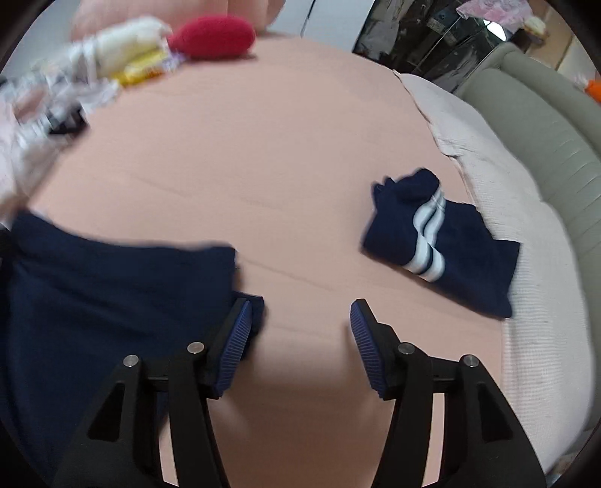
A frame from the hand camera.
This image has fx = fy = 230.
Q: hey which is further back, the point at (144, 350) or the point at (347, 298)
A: the point at (347, 298)
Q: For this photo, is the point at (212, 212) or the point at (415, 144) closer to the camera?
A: the point at (212, 212)
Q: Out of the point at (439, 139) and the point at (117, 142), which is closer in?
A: the point at (117, 142)
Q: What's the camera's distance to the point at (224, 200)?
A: 7.3 inches
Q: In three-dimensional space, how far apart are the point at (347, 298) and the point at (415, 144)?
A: 13.8 inches
